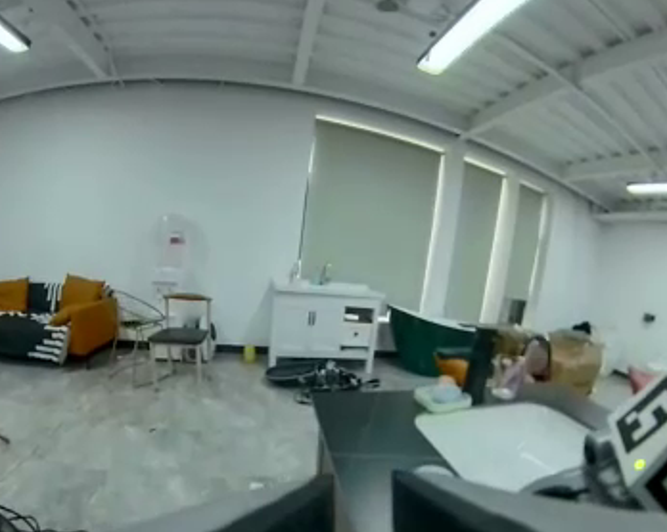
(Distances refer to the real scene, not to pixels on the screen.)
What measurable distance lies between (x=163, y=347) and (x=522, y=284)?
14.500 ft

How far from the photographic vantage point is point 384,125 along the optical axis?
10.025ft

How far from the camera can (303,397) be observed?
6.415 ft

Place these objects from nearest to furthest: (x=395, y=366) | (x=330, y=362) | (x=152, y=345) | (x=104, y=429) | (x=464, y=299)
1. (x=104, y=429)
2. (x=152, y=345)
3. (x=330, y=362)
4. (x=395, y=366)
5. (x=464, y=299)

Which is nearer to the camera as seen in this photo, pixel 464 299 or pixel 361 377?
pixel 361 377

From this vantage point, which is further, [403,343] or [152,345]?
[403,343]

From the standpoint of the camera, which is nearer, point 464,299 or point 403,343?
point 403,343

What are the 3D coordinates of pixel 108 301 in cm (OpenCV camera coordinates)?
(-204.5, 23.2, 229.3)

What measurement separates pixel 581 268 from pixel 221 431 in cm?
533.1

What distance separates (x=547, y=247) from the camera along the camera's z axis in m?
3.61

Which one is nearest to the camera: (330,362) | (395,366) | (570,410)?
(570,410)

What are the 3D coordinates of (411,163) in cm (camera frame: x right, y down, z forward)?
(83.9, -116.1, 317.4)

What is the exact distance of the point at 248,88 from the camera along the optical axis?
2.71m

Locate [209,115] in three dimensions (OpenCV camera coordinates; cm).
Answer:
(-117.0, -146.6, 264.2)

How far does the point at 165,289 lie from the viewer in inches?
92.54

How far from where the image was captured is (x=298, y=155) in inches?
112.71

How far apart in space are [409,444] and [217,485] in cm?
110.4

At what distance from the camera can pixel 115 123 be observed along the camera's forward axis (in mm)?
2421

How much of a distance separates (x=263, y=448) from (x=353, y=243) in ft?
7.20

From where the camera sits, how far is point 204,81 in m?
2.61

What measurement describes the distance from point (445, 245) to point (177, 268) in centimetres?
277.2

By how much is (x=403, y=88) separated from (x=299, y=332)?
2.55 m

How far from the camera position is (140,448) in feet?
3.77
